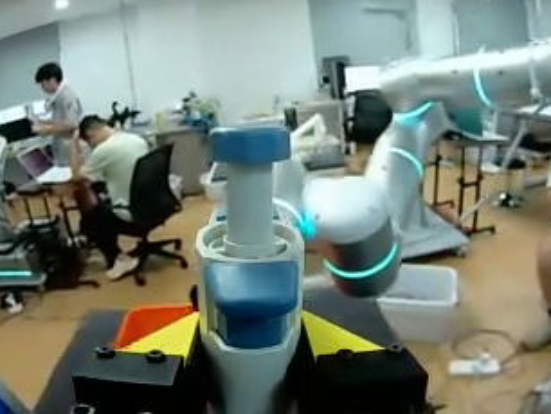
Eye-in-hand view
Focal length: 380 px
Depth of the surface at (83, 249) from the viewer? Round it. 116 in.
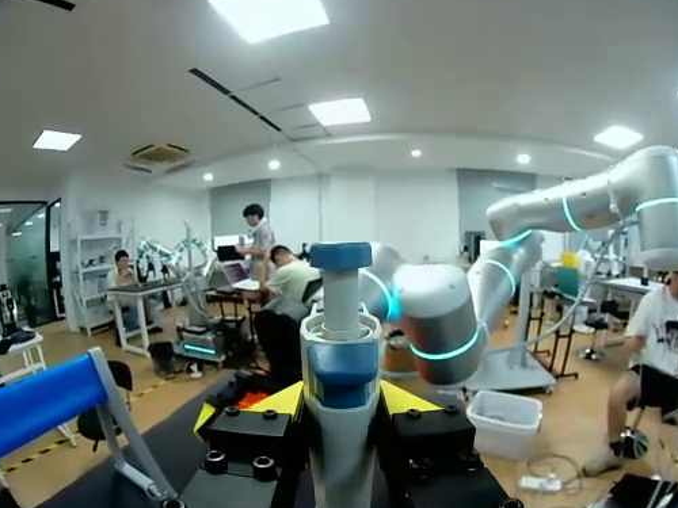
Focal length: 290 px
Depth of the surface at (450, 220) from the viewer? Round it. 201 in.
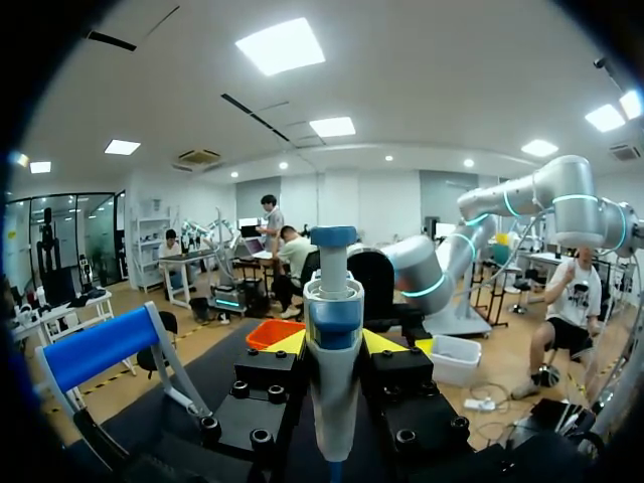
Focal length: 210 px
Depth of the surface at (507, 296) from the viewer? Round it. 108 in.
